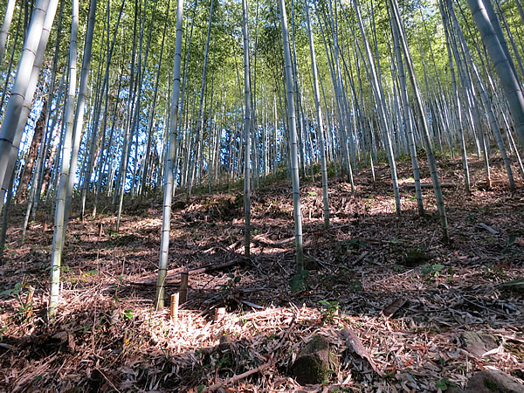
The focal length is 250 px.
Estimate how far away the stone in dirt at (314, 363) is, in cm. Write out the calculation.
Opposite edges: (315, 335), (315, 384)
Physical size ≈ 27.6 cm
Size in pixels = 384 - 335 = 49 px
Distance from the camera = focal length * physical size / size in pixels = 250 * 27.6 / 49 = 140.8 cm
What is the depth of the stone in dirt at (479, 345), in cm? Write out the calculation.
Opposite edges: (460, 338), (499, 346)
Physical size ≈ 22.8 cm
Size in pixels = sqrt((499 - 460)^2 + (346 - 338)^2) = 40 px
Distance from the camera = focal length * physical size / size in pixels = 250 * 22.8 / 40 = 142.5 cm
